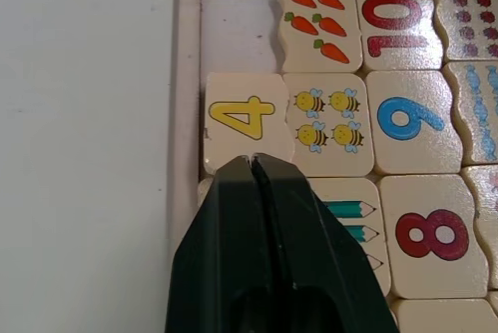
to get centred horizontally in the frame, the number tile seen at (437, 259) needs to go left.
The vertical direction in the picture that takes the number tile seen at (437, 259) to the puzzle board seen at (397, 57) is up.
Answer: to be horizontally centred in the photo, the puzzle board seen at (397, 57) moves left.
